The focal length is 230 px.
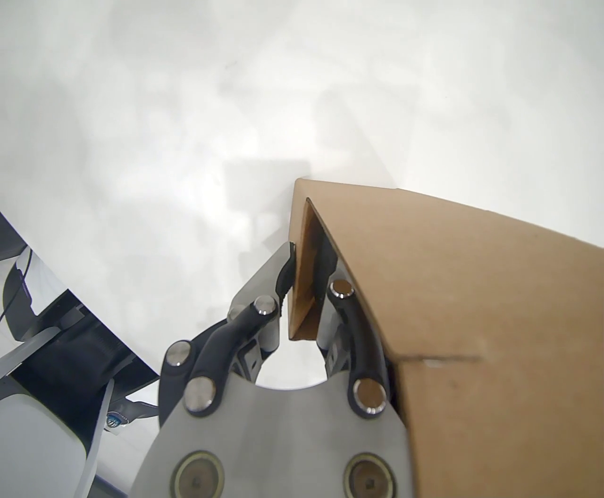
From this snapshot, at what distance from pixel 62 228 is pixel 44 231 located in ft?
0.073

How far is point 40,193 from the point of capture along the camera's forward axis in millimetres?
189

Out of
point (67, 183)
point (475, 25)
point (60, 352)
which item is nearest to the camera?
point (475, 25)

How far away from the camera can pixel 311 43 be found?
146 millimetres

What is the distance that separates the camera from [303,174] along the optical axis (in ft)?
0.579

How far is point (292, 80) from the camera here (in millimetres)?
154

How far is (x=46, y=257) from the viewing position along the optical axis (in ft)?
0.688

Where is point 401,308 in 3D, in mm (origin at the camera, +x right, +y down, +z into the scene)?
(31, 19, 62)

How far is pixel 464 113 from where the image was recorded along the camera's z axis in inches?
6.13

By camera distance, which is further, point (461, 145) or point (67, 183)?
point (67, 183)

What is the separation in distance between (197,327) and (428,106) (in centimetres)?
28.1

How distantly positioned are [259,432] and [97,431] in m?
0.575

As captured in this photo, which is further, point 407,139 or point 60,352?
point 60,352

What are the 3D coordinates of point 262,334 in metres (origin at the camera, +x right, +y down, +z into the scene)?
(-0.011, 0.034, 0.083)

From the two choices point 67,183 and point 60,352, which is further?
point 60,352

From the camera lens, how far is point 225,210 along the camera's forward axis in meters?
0.189

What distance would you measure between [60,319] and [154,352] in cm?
57.1

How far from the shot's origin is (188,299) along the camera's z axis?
22.0 cm

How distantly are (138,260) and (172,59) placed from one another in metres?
0.166

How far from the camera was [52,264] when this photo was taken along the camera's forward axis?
212mm

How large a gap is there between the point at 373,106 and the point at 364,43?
1.59 inches

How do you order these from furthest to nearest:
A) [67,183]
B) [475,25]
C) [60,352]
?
[60,352], [67,183], [475,25]

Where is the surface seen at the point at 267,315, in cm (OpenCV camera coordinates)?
(-0.9, 2.7, 8.3)
